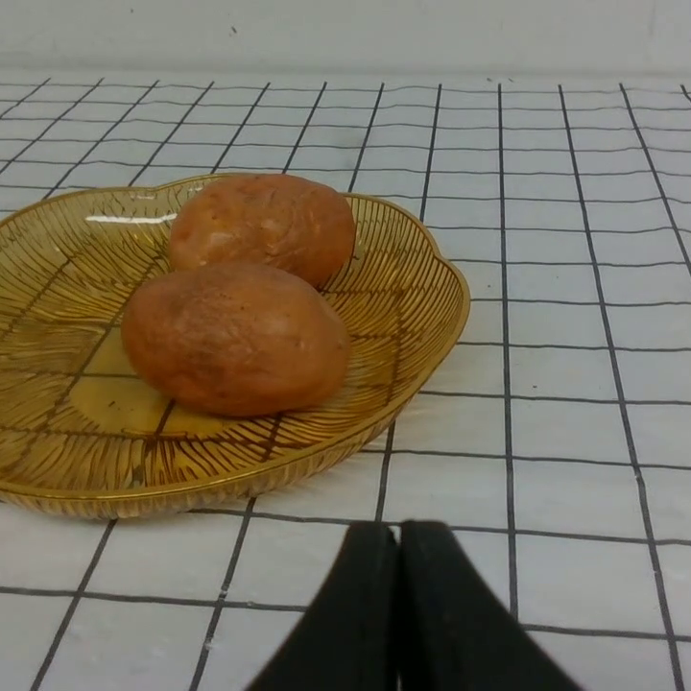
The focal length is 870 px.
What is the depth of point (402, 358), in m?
0.39
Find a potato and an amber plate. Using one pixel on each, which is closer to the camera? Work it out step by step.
Potato: pixel (233, 334), depth: about 32.6 cm
Amber plate: pixel (3, 392), depth: about 37.8 cm
Comparison: 32.6 < 37.8
Closer: potato
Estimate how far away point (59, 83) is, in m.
0.76
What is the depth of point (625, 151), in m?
0.60
